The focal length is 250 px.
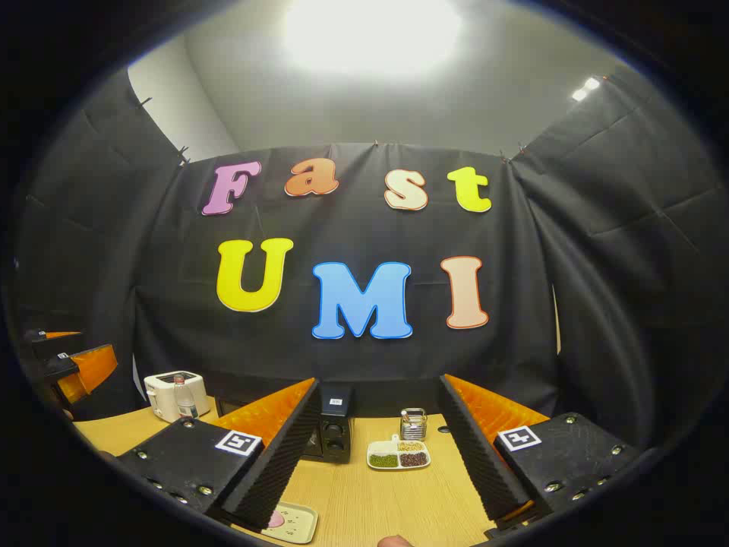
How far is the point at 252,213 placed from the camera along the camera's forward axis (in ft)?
2.942

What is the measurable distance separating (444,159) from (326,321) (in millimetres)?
961

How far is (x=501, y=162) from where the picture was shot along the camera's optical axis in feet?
3.273

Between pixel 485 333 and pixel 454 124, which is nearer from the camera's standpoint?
pixel 485 333

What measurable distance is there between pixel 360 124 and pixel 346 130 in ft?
0.533

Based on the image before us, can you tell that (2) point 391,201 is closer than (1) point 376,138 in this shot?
Yes

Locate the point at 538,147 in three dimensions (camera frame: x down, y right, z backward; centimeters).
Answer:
(-68.8, 81.3, -77.8)

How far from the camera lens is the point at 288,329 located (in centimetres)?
78.4

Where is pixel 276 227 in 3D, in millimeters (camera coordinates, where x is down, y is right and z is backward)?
(-201, -341, -877)

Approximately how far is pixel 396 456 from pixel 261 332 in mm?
626

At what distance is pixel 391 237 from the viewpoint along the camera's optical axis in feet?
2.833

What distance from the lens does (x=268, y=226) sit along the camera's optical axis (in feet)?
2.887

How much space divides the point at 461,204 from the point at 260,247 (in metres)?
0.823

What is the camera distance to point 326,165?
0.955 metres

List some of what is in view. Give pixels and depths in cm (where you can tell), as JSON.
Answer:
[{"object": "white toaster", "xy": [162, 399]}, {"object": "metal holder", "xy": [413, 424], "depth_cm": 54.8}]

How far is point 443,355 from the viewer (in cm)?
75.8

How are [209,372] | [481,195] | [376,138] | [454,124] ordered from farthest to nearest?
[376,138], [454,124], [481,195], [209,372]

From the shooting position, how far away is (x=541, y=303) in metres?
0.779
